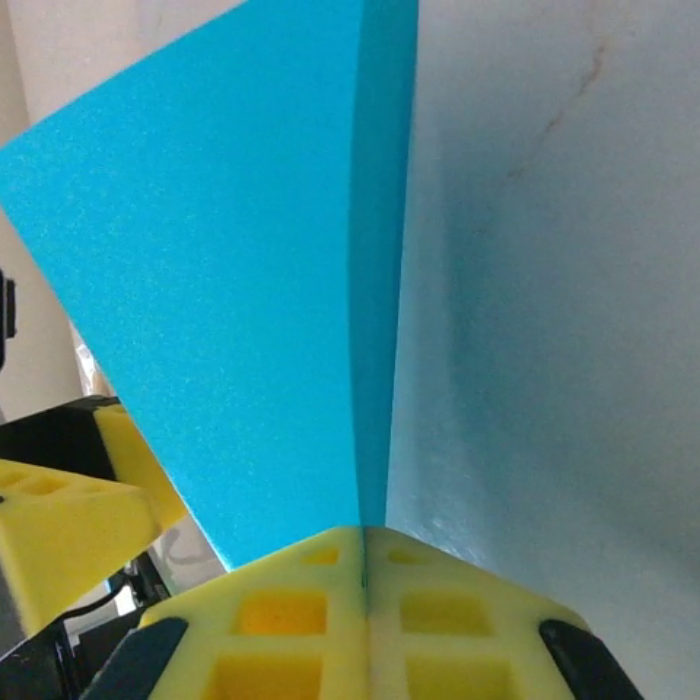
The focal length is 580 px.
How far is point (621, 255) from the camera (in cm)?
8.3
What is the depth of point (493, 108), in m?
0.096
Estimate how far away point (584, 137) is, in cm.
8.4
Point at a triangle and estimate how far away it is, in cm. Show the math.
Position in the image: (207, 207)
Edges: (172, 45), (391, 400)
Size in the image = √((391 - 172)² + (400 - 45)²) = 417 px
True size ≈ 7.3 cm
Distance from the camera = focal length × true size / size in the image = 580 × 7.3 / 417 = 10.2 cm
